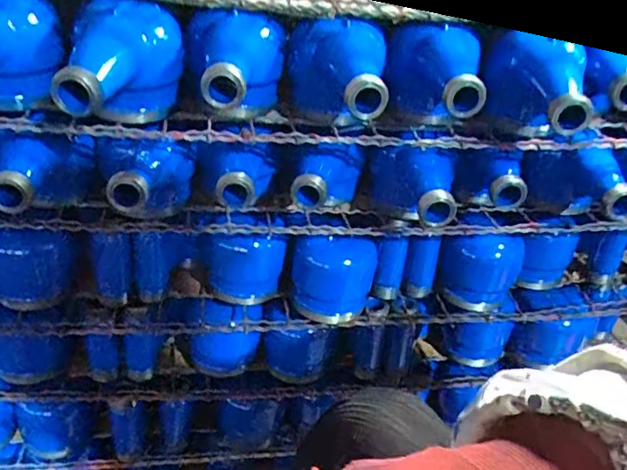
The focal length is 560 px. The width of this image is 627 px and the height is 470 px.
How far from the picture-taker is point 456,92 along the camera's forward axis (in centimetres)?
48.7

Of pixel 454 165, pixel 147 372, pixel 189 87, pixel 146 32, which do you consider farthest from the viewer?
pixel 147 372

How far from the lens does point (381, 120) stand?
1.686ft

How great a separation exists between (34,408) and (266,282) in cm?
30.2

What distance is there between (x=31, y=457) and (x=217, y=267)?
0.33m

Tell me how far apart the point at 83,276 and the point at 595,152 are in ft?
1.70

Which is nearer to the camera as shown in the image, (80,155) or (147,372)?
(80,155)

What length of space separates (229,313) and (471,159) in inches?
11.57

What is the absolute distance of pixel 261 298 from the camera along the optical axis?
0.60m

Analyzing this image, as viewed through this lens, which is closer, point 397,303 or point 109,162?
point 109,162

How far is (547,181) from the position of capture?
0.57 meters

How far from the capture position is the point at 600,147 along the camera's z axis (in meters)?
0.54

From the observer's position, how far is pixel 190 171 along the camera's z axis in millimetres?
515

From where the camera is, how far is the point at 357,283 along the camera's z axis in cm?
58.7

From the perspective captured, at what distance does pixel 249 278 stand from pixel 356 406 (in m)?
0.20

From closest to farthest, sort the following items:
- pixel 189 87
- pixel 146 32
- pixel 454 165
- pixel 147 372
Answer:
pixel 146 32 < pixel 189 87 < pixel 454 165 < pixel 147 372

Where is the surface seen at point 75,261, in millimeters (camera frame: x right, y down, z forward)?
(-232, 26, 543)

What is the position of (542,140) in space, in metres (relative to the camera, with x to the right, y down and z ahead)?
(0.216, -0.089, 0.525)

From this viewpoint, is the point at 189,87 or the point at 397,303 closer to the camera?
the point at 189,87

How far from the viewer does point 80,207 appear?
507mm

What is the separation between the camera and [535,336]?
679 millimetres

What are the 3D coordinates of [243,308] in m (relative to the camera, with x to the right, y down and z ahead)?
(-0.074, 0.078, 0.589)

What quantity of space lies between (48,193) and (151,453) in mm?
331
